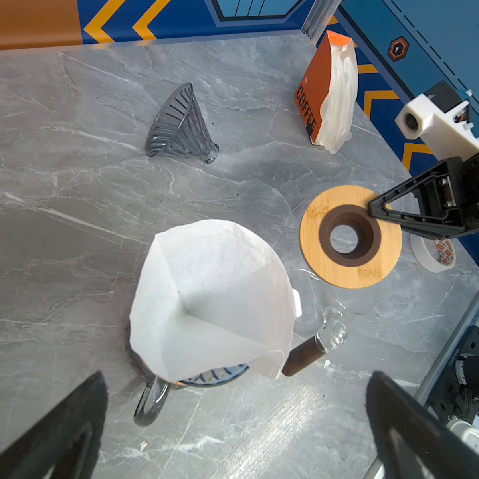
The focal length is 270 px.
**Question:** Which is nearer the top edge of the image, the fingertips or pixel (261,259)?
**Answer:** Pixel (261,259).

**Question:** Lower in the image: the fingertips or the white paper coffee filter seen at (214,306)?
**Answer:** The fingertips.

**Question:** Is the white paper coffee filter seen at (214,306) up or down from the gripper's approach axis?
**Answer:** Down.

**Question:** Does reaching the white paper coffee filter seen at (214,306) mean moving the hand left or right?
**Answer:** Left.

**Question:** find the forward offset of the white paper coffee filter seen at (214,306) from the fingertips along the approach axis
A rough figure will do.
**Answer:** 12 cm.

